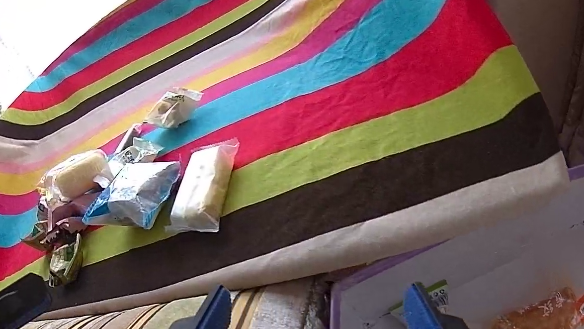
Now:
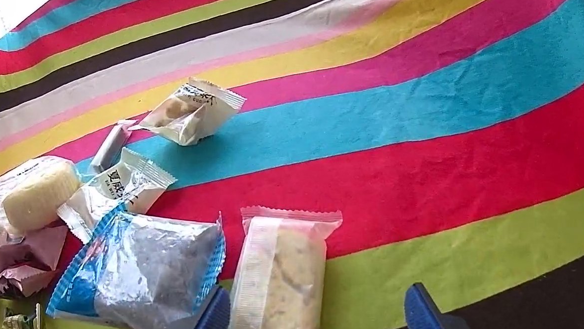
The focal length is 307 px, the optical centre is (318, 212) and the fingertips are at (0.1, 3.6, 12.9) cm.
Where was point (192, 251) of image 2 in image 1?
[162, 174]
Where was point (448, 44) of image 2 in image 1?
[341, 21]
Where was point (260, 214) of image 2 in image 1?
[199, 150]
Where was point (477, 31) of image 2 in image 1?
[361, 4]
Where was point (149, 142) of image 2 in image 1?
[152, 133]
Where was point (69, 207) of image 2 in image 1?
[101, 176]
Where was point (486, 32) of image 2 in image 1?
[366, 2]
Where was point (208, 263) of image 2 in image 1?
[171, 180]
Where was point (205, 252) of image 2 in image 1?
[170, 175]
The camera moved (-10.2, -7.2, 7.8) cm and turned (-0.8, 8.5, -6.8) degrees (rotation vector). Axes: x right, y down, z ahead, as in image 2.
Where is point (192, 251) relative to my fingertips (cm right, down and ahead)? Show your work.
Same point in image 1: (162, 174)
Lens distortion: too large to triangulate
Estimated depth: about 13.6 cm
Right of the camera: about -6.0 cm
Down from the camera: about 1.9 cm
From the fingertips = (right, down, depth) - fingertips = (-6.0, 1.9, 13.6) - (0.1, 3.6, 12.9) = (-6.1, -1.7, 0.7) cm
Would the fingertips close on that exact spot? no
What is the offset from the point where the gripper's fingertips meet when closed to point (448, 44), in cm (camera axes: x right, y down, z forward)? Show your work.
Same point in image 1: (341, 21)
Lens distortion: too large to triangulate
Estimated depth: about 21.5 cm
Right of the camera: about 11.0 cm
Down from the camera: about -14.3 cm
From the fingertips = (right, down, depth) - fingertips = (11.0, -14.3, 21.5) - (0.1, 3.6, 12.9) = (10.9, -17.9, 8.6) cm
Would the fingertips close on that exact spot? no
